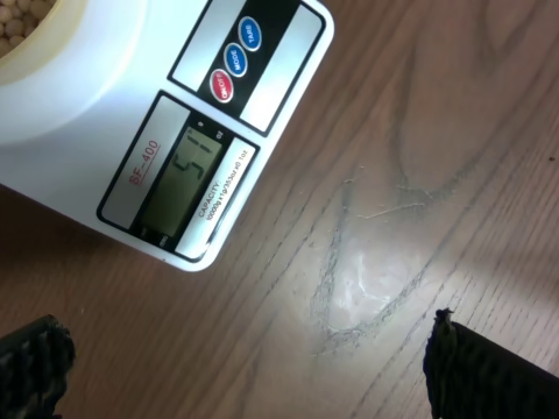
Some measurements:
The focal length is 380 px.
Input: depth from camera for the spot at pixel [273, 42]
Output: Its depth is about 7.4 in.
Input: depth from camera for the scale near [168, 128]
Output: Its depth is about 7.0 in.
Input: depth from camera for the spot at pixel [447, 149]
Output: Its depth is about 9.1 in.
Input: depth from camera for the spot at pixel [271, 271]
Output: Its depth is about 8.5 in.
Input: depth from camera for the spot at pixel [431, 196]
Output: Its depth is about 9.1 in.
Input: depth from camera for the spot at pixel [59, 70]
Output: Its depth is about 5.4 in.
